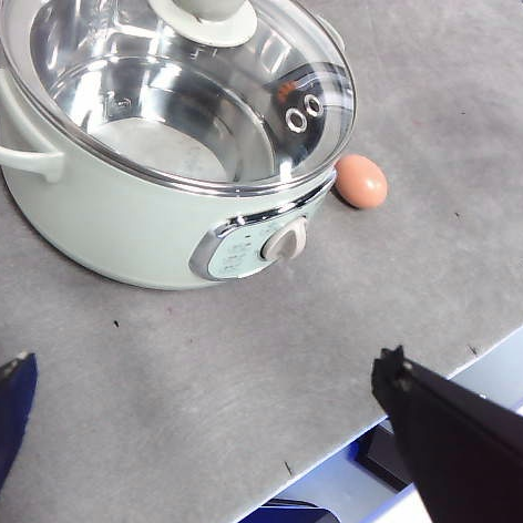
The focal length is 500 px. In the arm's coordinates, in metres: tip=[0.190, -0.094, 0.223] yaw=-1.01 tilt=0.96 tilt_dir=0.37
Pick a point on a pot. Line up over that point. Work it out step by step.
Pot: pixel (168, 146)
Spot straight below the gripper: (115, 499)
Gap right in the image ≈ 0.018 m
Gap up in the image ≈ 0.293 m
Image right, in the arm's axes = (cos(yaw), sin(yaw)) = (cos(-1.01), sin(-1.01)) = (0.532, -0.847)
Image up, in the arm's axes = (-sin(yaw), cos(yaw)) = (0.847, 0.532)
Move = gap right × image right + gap up × image up = 0.018 × (0.532, -0.847) + 0.293 × (0.847, 0.532) = (0.258, 0.141) m
New position = tip + move = (0.190, -0.094) + (0.258, 0.141) = (0.448, 0.047) m
Distance to move = √(0.258² + 0.141²) = 0.294 m
Already lined up (within 0.02 m)? 0.294 ≥ 0.02, so no
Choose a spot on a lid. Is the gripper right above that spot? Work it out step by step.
Lid: pixel (247, 119)
Spot straight below the gripper: (115, 499)
Gap right in the image ≈ 0.081 m
Gap up in the image ≈ 0.306 m
Image right, in the arm's axes = (cos(yaw), sin(yaw)) = (cos(-1.01), sin(-1.01)) = (0.532, -0.847)
Image up, in the arm's axes = (-sin(yaw), cos(yaw)) = (0.847, 0.532)
Move = gap right × image right + gap up × image up = 0.081 × (0.532, -0.847) + 0.306 × (0.847, 0.532) = (0.302, 0.094) m
New position = tip + move = (0.190, -0.094) + (0.302, 0.094) = (0.492, 0.000) m
Distance to move = √(0.302² + 0.094²) = 0.316 m
Lined up (within 0.02 m)? 0.316 ≥ 0.02, so no
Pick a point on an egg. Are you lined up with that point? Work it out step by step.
Egg: pixel (360, 183)
Spot straight below the gripper: (115, 499)
Gap right in the image ≈ 0.207 m
Gap up in the image ≈ 0.286 m
Image right, in the arm's axes = (cos(yaw), sin(yaw)) = (cos(-1.01), sin(-1.01)) = (0.532, -0.847)
Image up, in the arm's axes = (-sin(yaw), cos(yaw)) = (0.847, 0.532)
Move = gap right × image right + gap up × image up = 0.207 × (0.532, -0.847) + 0.286 × (0.847, 0.532) = (0.352, -0.023) m
New position = tip + move = (0.190, -0.094) + (0.352, -0.023) = (0.542, -0.117) m
Distance to move = √(0.352² + (-0.023)²) = 0.353 m
Lined up (within 0.02 m)? 0.353 ≥ 0.02, so no
